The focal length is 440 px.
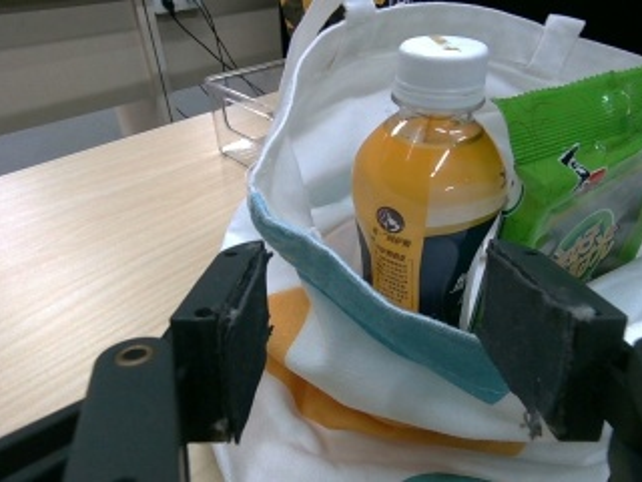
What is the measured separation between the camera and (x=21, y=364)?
25.3 cm

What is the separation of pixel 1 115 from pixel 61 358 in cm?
138.0

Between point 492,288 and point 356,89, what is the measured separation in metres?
0.199

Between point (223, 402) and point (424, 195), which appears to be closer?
point (223, 402)

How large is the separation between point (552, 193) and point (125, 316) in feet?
0.826

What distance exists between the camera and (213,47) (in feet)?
5.312

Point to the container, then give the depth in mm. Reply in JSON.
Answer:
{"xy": [241, 111], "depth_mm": 432}

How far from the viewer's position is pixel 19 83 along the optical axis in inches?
51.21

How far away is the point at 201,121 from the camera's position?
0.544 m

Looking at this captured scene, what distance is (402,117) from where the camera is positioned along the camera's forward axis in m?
0.156

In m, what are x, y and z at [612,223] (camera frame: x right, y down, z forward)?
(0.131, -0.008, 0.188)

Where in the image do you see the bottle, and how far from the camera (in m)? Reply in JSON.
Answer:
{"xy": [428, 201], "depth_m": 0.152}

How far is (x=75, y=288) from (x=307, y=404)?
0.640 ft

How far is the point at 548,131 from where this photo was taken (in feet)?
0.465

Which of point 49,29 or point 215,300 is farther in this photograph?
point 49,29

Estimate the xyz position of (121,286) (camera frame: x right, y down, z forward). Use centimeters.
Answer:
(-13.6, 3.1, 30.3)

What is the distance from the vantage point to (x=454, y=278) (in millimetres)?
170

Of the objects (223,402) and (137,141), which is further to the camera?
(137,141)

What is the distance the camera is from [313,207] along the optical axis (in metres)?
0.265
